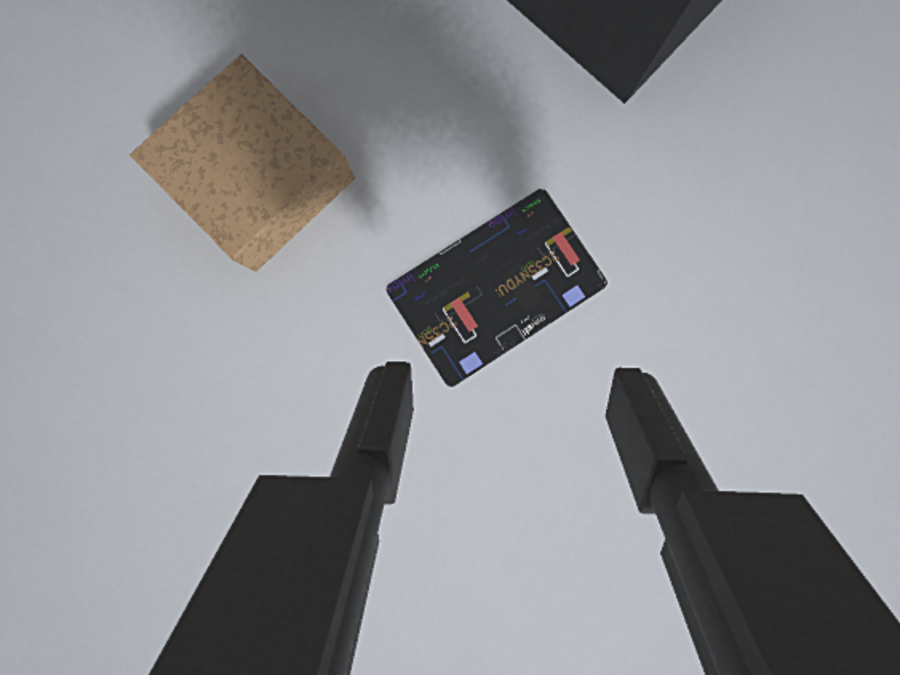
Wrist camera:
Along the tool axis, the box @ [245, 163] sits beyond the tool tip by 3 in.
The card @ [496, 287] lies roughly 3 in from the fingertips.
The distance between the lens and pixel [237, 149] is 7 in.
The straight-line distance between the gripper tips and pixel [194, 91] is 8 in.
Right now, pixel [262, 19] is 8 in from the gripper tips.
In the wrist view, the vertical jog that puts the tool tip in line with the box @ [245, 163] is 2 in up.
In the plane at right angles to the fingers, the tool must move to align with pixel [237, 149] by 4 in to the left and 2 in up.
